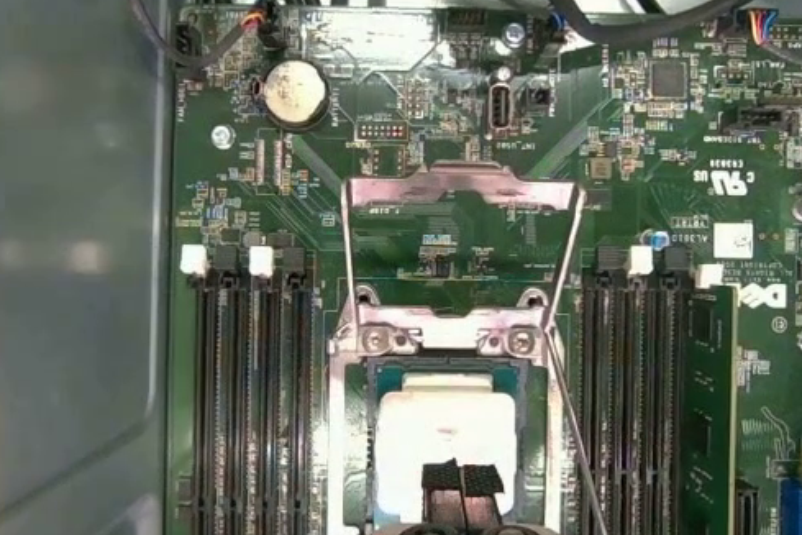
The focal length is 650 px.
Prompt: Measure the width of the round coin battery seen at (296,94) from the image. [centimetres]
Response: 2.4 centimetres

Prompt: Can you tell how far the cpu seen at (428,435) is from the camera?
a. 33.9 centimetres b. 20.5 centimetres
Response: b

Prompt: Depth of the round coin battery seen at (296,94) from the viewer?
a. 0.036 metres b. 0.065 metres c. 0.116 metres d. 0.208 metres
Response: d

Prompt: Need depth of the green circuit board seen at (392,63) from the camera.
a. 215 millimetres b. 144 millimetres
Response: a

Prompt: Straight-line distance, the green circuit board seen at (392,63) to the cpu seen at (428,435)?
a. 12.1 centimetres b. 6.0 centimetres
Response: a

